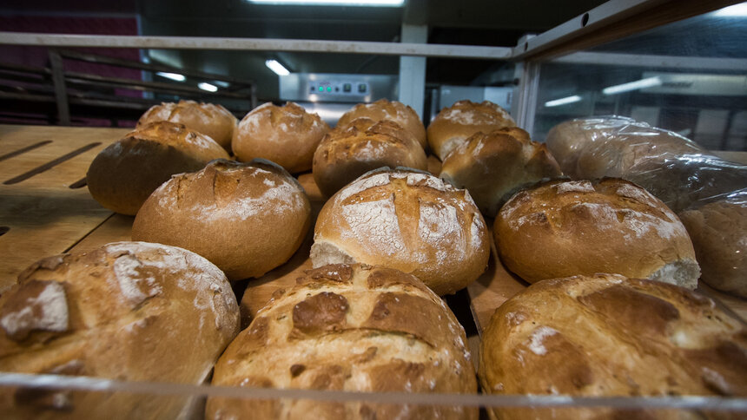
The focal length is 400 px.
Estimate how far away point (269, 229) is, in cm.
50.0
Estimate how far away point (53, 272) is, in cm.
33.9
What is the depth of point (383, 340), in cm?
33.0
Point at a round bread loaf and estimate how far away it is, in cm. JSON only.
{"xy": [594, 233], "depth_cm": 45.7}
